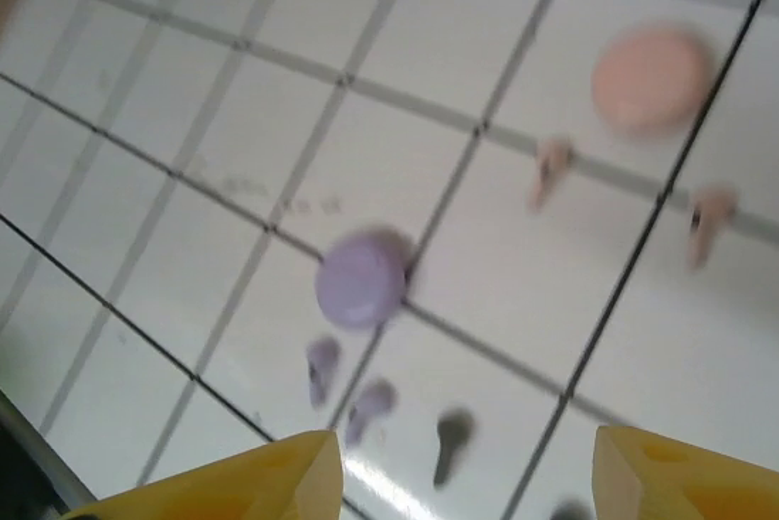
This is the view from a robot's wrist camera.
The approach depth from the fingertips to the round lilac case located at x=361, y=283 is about 18 centimetres.
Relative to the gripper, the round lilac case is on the left.
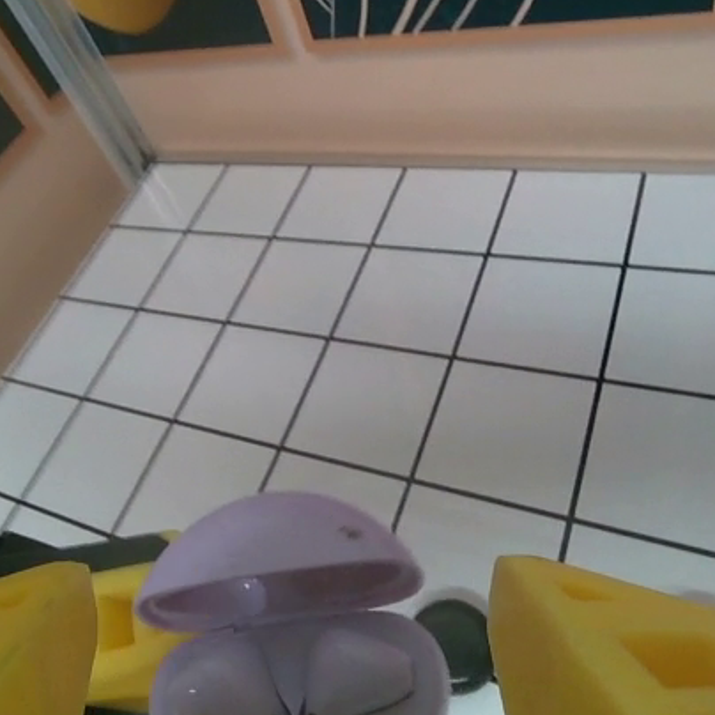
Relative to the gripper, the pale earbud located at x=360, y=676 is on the right.
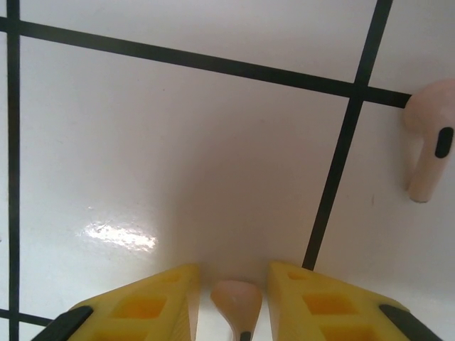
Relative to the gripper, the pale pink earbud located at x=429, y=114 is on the right.
